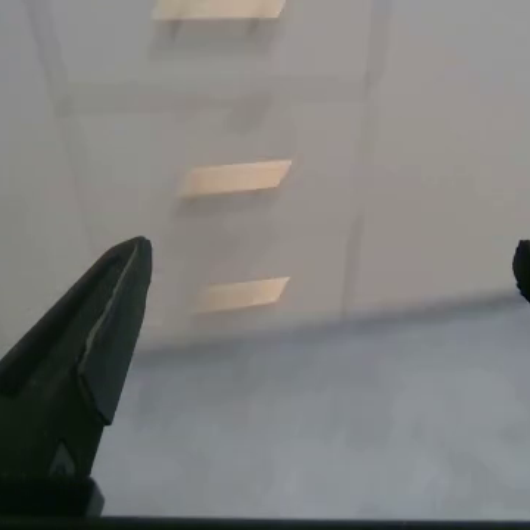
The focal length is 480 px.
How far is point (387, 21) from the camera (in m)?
0.613
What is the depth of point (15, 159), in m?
0.599
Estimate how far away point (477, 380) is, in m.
0.948
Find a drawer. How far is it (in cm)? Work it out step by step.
Position in the image: (121, 46)
Opposite edges: (58, 44), (367, 44)
Span in the image = 367 - 58 = 309 px
True span ~ 37.2 cm
Distance from the camera = focal length * true span / span in the image = 480 * 37.2 / 309 = 57.8 cm
